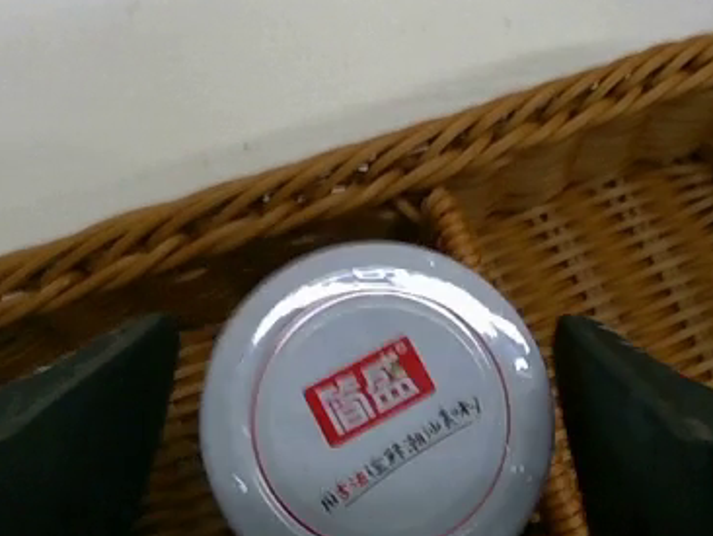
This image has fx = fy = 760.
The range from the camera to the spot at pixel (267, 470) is 0.127 m.
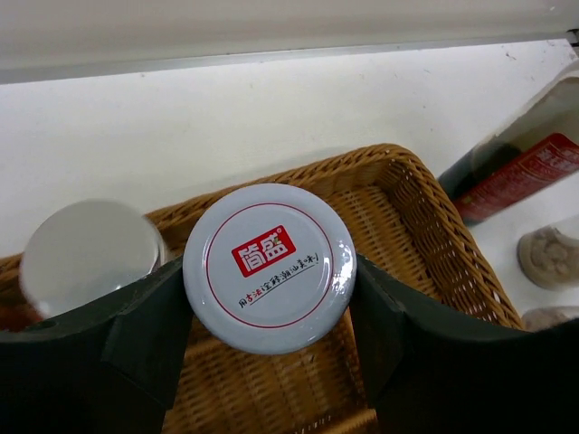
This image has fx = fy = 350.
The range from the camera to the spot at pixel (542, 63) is 0.476 m.
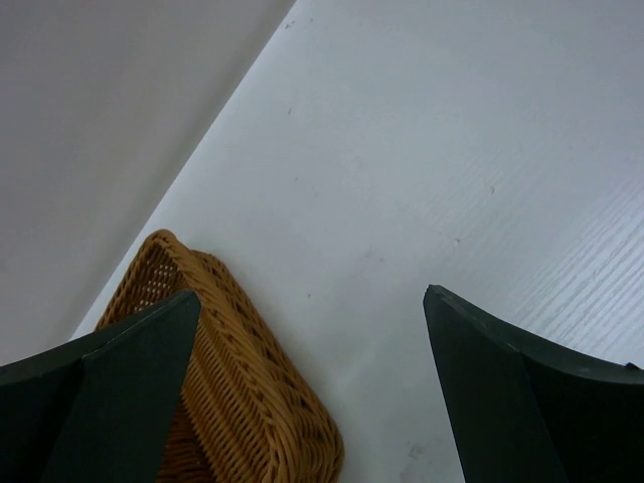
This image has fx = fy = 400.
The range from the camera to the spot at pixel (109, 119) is 0.496 m.
